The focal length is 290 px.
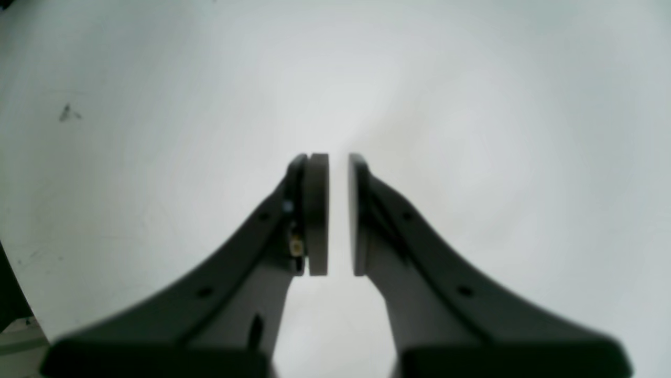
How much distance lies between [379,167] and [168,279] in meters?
0.177

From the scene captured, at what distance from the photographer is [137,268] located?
8.20 inches

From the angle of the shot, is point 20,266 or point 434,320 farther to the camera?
point 20,266

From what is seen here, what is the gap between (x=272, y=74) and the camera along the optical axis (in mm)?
220

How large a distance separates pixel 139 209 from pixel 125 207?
0.011m

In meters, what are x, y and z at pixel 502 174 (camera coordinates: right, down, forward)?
(0.130, -0.012, 0.224)

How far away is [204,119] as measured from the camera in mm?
217

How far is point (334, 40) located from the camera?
0.737 ft

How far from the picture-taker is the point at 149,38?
0.709 ft

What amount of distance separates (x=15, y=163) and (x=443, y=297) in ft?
1.010

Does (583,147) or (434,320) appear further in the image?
(583,147)

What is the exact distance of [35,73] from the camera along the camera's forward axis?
0.215 metres

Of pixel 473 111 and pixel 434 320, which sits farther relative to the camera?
pixel 473 111

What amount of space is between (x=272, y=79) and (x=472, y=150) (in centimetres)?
16.4

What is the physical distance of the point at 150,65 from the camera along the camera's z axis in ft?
0.708

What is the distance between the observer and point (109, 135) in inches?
8.40

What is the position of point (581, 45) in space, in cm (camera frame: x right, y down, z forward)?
(20.1, -11.8, 23.3)

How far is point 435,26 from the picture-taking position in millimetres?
230

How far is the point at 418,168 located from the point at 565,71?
146 millimetres

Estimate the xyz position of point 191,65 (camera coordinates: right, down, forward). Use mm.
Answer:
(-110, -94, 217)

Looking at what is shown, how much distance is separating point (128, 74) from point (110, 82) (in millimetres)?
14
